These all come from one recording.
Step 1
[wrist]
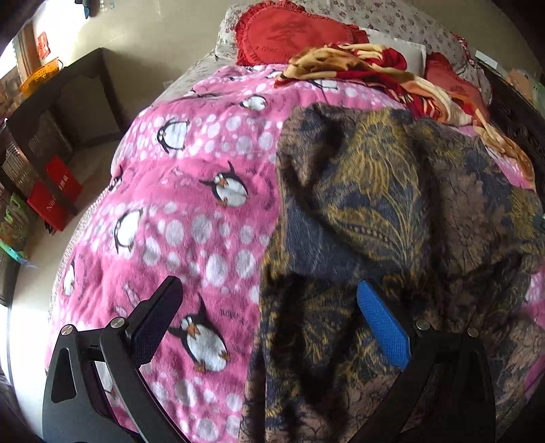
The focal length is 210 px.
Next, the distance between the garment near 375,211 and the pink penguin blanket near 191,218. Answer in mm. 153
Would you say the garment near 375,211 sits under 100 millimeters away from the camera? No.
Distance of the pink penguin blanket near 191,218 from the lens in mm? 175
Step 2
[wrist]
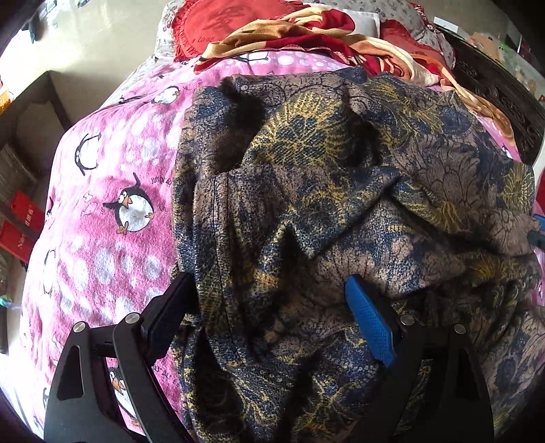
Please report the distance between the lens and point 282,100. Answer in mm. 140
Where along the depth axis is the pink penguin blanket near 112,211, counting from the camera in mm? 131
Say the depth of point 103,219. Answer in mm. 126
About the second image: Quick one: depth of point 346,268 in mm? 107
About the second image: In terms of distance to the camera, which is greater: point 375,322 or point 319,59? point 319,59
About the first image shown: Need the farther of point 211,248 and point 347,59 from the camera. point 347,59
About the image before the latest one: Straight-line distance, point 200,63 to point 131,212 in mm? 754
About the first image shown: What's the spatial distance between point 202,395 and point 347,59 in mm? 439
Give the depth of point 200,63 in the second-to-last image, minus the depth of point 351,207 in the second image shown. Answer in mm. 498
